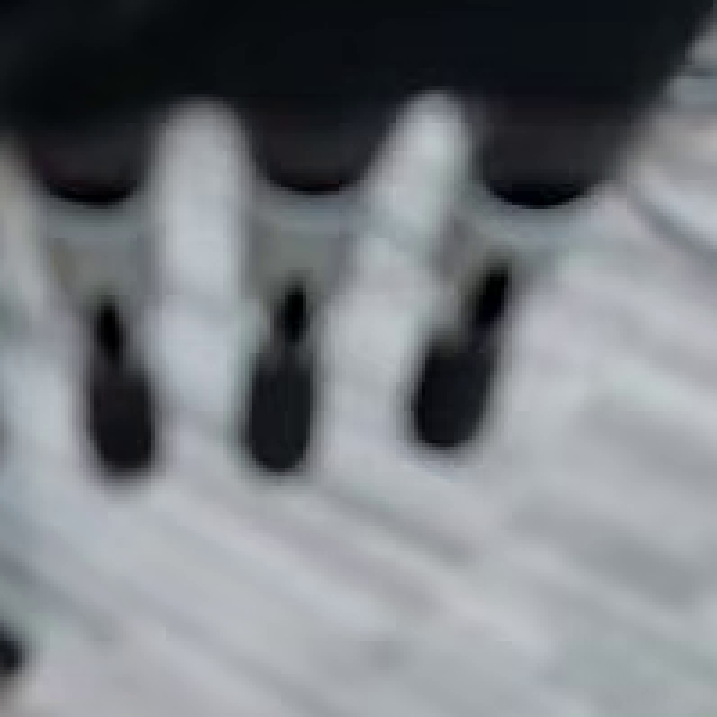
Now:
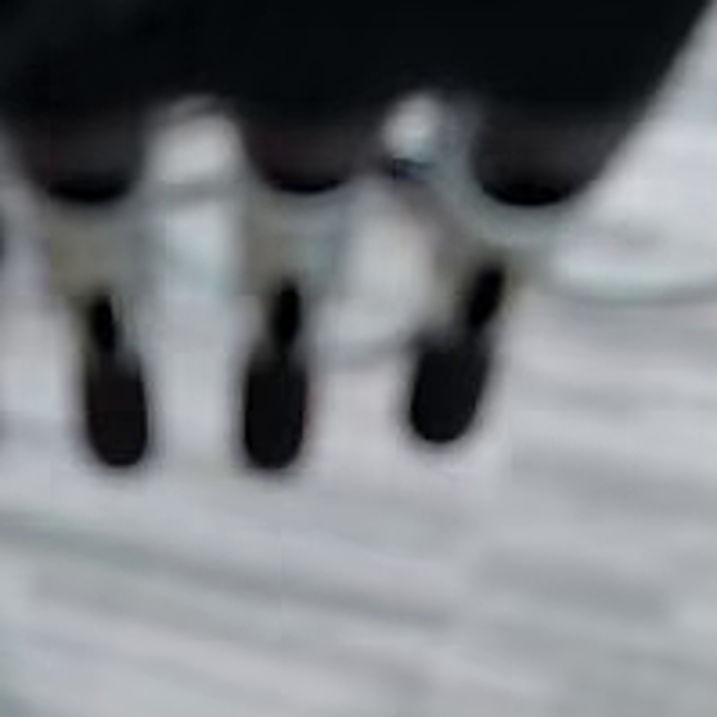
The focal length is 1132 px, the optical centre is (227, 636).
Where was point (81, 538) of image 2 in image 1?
hidden
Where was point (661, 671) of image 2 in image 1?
[669, 659]
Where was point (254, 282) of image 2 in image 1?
on the gripper
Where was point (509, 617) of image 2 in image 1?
[533, 566]
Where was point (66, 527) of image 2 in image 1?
hidden
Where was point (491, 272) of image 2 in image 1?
on the gripper
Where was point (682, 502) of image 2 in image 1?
out of view
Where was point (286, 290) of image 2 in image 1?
on the gripper
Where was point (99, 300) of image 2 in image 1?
on the gripper
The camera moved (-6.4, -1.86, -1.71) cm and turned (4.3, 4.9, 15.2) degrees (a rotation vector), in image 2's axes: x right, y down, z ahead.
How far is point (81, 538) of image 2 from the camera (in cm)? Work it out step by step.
In image 1: hidden, so can't triangulate
Depth ≈ 84.1 cm
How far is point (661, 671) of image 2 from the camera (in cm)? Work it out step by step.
In image 1: (669, 659)
Lens distortion: small
Without the rotation = (669, 659) rotated by (-4.3, -4.9, -15.2) degrees = (564, 640)
Shift in x = 564 - 661 = -97 px
Pixels from centre = 564 - 227 = 337 px
Depth = (focal length × move right - pixels from centre × move ahead) / shift = (1132 × (-6.4) - 337 × (-1.71)) / (-97) = (-7244.8 - (-576.27)) / (-97) = -6668.53 / (-97) = 68.7 cm
